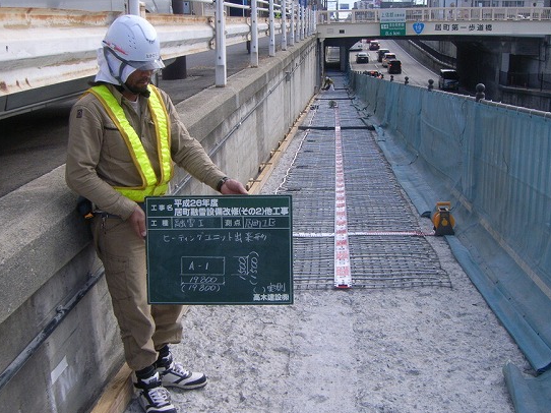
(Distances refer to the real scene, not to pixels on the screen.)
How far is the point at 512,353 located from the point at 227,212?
2393 millimetres

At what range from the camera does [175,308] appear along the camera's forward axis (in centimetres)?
397

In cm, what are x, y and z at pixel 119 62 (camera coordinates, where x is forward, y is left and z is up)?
(340, 77, 71)

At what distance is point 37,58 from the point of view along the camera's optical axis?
3881 mm

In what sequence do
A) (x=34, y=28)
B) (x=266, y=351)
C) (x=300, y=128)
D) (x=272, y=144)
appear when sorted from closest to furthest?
(x=34, y=28) < (x=266, y=351) < (x=272, y=144) < (x=300, y=128)

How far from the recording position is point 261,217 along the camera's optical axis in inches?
145

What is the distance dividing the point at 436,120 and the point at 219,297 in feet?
24.4

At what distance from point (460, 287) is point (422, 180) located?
4.63m

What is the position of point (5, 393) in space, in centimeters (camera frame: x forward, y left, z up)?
(294, 112, -77)

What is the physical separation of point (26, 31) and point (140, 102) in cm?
77

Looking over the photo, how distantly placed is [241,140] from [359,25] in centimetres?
4209

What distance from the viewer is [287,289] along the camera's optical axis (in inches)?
147

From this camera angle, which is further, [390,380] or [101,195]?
[390,380]

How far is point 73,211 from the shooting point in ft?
11.5

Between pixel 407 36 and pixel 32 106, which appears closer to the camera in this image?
pixel 32 106

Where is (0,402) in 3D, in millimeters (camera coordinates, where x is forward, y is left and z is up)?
(2903, 1124, -799)

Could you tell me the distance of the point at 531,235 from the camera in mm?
5673

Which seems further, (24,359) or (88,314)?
(88,314)

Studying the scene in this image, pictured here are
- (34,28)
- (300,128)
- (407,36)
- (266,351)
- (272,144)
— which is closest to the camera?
(34,28)

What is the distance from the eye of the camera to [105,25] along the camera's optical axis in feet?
15.7

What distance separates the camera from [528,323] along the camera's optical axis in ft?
16.5

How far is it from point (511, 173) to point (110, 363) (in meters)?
4.04

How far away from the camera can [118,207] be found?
133 inches
